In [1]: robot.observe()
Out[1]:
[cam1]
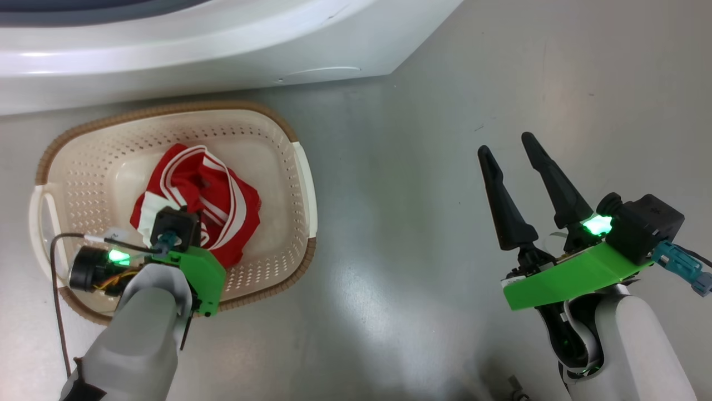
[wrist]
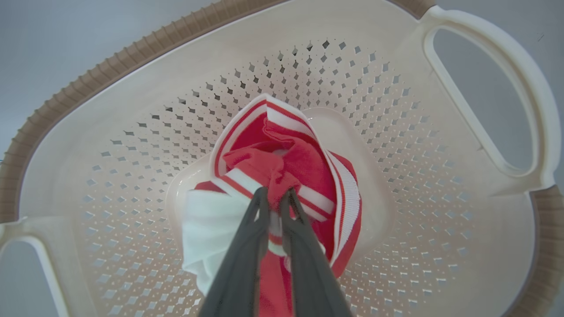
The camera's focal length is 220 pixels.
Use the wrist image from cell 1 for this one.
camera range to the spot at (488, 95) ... 236 millimetres.
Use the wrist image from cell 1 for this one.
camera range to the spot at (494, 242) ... 113 millimetres.
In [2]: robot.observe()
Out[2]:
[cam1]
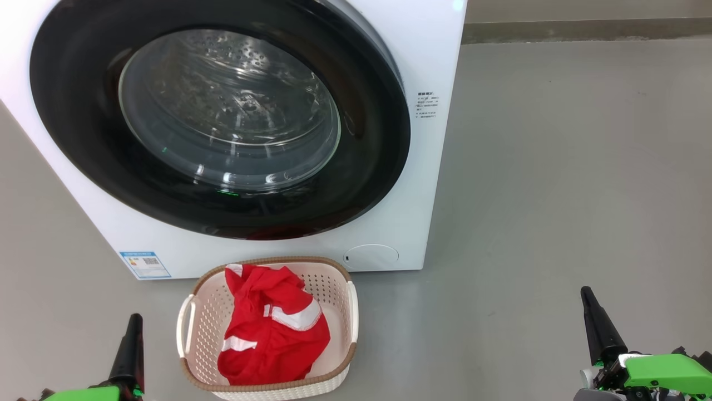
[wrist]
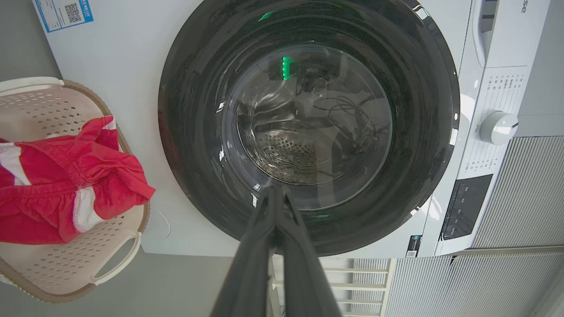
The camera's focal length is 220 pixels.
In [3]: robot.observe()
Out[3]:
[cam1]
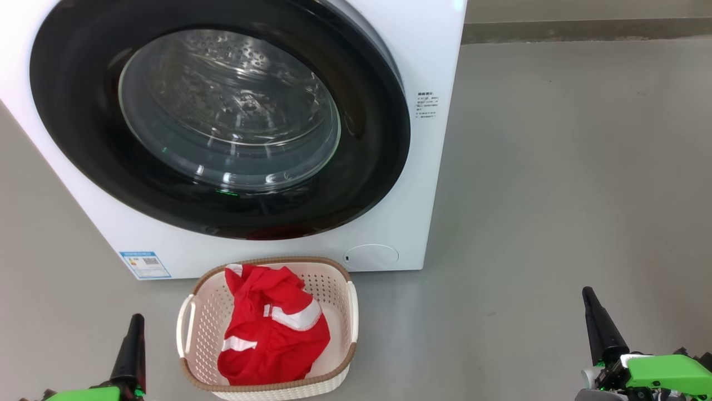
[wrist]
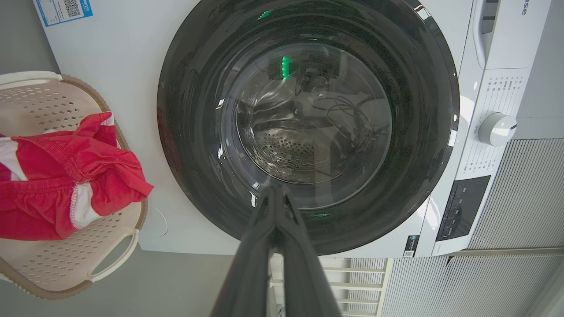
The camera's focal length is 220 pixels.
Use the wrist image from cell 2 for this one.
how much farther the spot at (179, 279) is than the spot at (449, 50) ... 455 millimetres.
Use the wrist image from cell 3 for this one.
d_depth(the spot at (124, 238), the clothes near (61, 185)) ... 98 millimetres.
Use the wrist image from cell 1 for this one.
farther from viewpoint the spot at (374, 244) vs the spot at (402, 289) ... The spot at (374, 244).
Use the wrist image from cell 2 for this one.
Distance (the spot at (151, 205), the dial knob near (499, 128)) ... 638 millimetres.
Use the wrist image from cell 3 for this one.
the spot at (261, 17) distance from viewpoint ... 271 millimetres.
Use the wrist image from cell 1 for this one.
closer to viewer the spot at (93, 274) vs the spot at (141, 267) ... The spot at (93, 274).
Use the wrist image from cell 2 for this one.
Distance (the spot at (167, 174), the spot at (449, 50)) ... 494 millimetres.
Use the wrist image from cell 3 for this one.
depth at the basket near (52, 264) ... 297 millimetres.
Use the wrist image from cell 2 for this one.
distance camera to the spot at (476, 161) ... 343 millimetres.
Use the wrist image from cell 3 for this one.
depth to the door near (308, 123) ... 378 millimetres.
